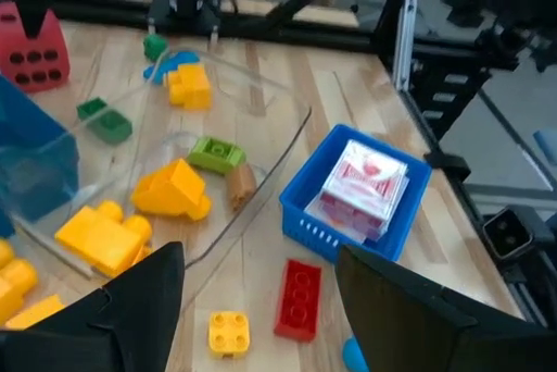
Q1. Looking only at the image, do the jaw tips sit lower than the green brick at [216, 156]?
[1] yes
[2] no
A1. 1

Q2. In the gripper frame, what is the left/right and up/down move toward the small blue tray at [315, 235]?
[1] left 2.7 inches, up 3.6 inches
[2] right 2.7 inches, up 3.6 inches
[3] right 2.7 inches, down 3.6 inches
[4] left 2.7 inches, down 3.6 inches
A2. 3

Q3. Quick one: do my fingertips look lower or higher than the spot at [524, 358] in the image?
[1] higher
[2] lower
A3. 1

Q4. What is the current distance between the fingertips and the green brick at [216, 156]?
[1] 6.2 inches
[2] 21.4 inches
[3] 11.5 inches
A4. 3

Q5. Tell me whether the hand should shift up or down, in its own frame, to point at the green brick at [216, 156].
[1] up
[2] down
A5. 2

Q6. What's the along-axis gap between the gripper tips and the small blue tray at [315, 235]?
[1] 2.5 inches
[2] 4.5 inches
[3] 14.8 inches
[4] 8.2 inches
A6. 4

